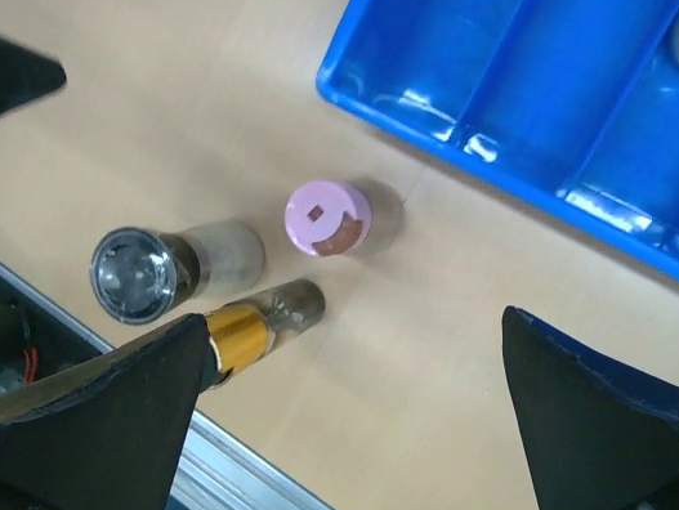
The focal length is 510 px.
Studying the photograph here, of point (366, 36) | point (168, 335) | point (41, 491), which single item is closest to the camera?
point (41, 491)

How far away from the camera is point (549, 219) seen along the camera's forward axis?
368 mm

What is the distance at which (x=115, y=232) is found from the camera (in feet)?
1.067

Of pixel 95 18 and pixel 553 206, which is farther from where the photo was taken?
pixel 95 18

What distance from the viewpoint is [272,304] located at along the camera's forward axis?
34.6 cm

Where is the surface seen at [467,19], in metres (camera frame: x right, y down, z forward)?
(0.094, -0.174, 0.370)

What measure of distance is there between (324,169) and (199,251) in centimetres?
12.3

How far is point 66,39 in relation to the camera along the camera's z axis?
47.7cm

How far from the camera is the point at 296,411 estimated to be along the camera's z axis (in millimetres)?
445

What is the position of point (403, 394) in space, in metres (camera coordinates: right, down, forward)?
(0.053, 0.115, 0.415)

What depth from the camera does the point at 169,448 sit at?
0.123 meters

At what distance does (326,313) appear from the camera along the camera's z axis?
42.8 centimetres

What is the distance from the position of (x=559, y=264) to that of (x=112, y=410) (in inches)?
13.44

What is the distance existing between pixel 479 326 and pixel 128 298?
0.252m

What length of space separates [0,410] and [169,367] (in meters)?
0.043

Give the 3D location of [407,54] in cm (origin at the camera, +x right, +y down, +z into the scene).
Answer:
(5.2, -15.2, 38.4)

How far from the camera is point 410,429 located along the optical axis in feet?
1.364

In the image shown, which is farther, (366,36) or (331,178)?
(331,178)

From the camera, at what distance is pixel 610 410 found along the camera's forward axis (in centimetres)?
7.9

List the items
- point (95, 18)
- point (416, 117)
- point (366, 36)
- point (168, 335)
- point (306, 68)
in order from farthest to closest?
point (95, 18), point (306, 68), point (416, 117), point (366, 36), point (168, 335)

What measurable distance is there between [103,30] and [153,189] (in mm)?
149

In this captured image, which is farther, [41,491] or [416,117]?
[416,117]

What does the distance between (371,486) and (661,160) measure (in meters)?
0.341
